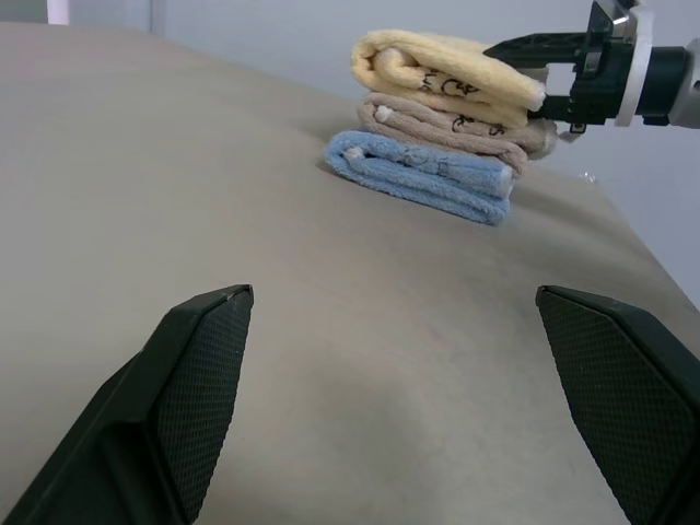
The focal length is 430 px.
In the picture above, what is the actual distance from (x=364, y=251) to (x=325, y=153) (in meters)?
0.15

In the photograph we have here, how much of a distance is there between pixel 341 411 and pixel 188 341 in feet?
0.30

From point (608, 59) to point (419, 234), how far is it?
18.9cm

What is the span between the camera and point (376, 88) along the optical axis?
375 millimetres

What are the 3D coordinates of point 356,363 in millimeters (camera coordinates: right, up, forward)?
(3, -39, 174)

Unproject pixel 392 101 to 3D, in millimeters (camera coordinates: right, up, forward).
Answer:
(36, 141, 367)

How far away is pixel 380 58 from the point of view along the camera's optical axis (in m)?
0.37

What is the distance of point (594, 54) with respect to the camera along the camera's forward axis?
0.31 meters

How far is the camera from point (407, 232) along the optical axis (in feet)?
1.01

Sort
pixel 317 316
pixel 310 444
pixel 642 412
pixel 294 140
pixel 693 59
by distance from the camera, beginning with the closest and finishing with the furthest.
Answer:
pixel 642 412 < pixel 310 444 < pixel 317 316 < pixel 693 59 < pixel 294 140

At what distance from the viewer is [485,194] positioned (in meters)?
0.36

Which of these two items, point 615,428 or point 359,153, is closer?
point 615,428

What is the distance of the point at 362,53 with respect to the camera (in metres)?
0.38

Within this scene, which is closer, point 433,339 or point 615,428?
point 615,428

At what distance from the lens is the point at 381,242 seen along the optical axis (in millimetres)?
279

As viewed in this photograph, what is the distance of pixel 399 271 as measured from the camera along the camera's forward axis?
0.25 metres

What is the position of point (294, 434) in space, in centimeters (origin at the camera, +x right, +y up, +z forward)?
(-1.7, -5.3, 13.5)

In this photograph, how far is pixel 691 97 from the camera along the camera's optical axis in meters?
0.30

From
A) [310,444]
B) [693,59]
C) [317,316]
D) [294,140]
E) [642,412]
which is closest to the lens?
[642,412]

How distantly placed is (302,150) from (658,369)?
366 mm

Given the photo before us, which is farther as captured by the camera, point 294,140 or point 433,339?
point 294,140

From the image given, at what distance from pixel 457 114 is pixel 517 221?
0.363ft

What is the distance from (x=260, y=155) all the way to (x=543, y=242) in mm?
246
